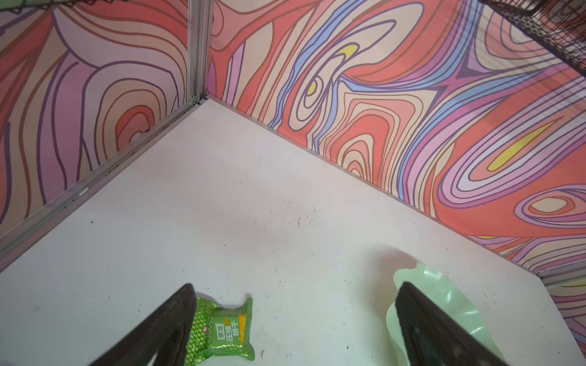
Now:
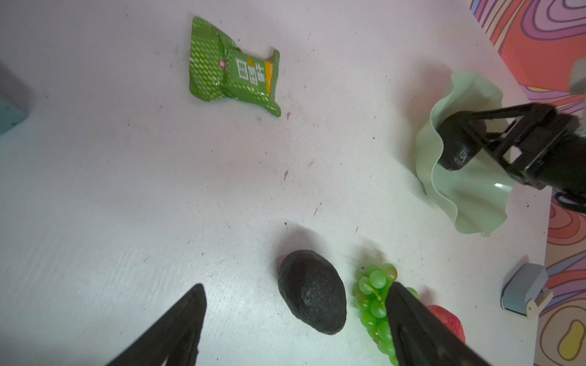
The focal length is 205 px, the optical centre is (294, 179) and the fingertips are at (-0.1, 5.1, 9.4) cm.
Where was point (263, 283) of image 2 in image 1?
out of view
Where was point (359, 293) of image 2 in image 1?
out of view
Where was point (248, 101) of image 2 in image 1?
[225, 354]
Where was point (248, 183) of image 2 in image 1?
out of view
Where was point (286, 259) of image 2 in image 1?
out of view
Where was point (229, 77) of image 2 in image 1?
[209, 342]
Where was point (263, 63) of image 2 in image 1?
[238, 318]
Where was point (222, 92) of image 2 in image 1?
[203, 355]
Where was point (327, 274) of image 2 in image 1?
out of view
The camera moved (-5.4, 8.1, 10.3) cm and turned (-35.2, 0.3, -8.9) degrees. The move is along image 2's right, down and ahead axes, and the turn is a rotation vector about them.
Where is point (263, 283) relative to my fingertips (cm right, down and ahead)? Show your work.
In image 1: out of view, so can't triangulate
Estimated depth: about 21.7 cm
Right of the camera: about -3.2 cm
Down from the camera: about 10.3 cm
Offset = (right, down, depth) - fingertips = (-3.2, 10.3, 21.7) - (-0.1, 5.1, 9.4) = (-3.1, 5.2, 12.3) cm
Is that point where the fingertips would close? no
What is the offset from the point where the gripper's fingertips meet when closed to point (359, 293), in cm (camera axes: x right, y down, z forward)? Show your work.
In image 1: out of view, so can't triangulate
Estimated depth: about 25.8 cm
Right of the camera: about 8.1 cm
Down from the camera: about 13.4 cm
Offset = (right, down, depth) - fingertips = (8.1, 13.4, 25.8) - (-0.1, 5.1, 9.4) = (8.2, 8.3, 16.4) cm
Is that point where the fingertips would close? no
